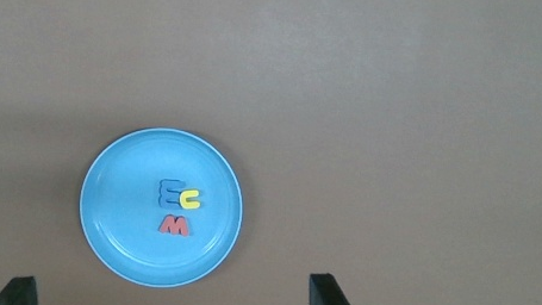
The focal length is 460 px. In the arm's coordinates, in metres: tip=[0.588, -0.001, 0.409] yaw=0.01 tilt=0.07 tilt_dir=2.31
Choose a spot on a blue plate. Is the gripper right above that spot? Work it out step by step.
Blue plate: pixel (161, 198)
Where the gripper would land: (209, 142)
Gap right in the picture: about -0.060 m
Gap up in the picture: about -0.070 m
Picture right, in the arm's axes = (cos(yaw), sin(yaw)) = (cos(0.01), sin(0.01)) = (1.000, 0.010)
Picture up, in the arm's axes = (-sin(yaw), cos(yaw)) = (-0.010, 1.000)
Move = gap right * picture right + gap up * picture up = -0.060 * (1.000, 0.010) + (-0.070) * (-0.010, 1.000) = (-0.059, -0.071) m
Goal = tip + move = (0.588, -0.001) + (-0.059, -0.071) = (0.529, -0.072) m
Distance to move = sqrt((-0.059)^2 + (-0.071)^2) = 0.092 m
Lined up (within 0.02 m)? 0.092 >= 0.02, so no
